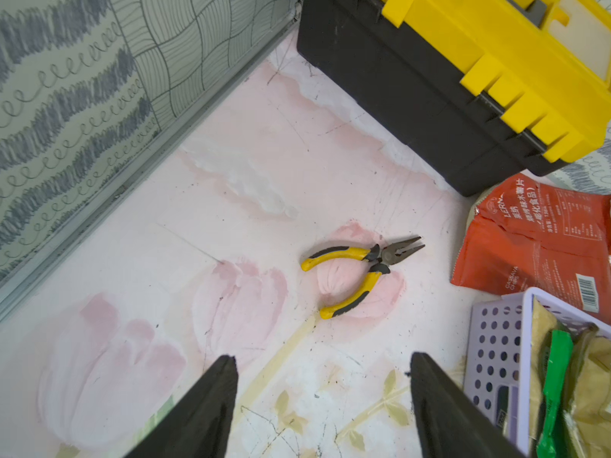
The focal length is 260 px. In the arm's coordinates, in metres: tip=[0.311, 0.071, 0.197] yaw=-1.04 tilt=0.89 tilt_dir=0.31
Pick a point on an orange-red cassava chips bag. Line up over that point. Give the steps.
Orange-red cassava chips bag: pixel (540, 229)
Going straight down, the gripper lands at: (276, 349)
Error right in the picture ≈ 0.382 m
Error up in the picture ≈ 0.148 m
Picture right, in the arm's axes = (cos(yaw), sin(yaw)) = (cos(-1.04), sin(-1.04)) = (0.506, -0.862)
Picture up, in the arm's axes = (-sin(yaw), cos(yaw)) = (0.862, 0.506)
Move = error right * picture right + error up * picture up = 0.382 * (0.506, -0.862) + 0.148 * (0.862, 0.506) = (0.321, -0.254) m
Target = tip + move = (0.311, 0.071) + (0.321, -0.254) = (0.632, -0.183) m
Length of the move = sqrt(0.321^2 + (-0.254)^2) = 0.409 m
Already lined up (within 0.02 m)? 0.409 >= 0.02, so no
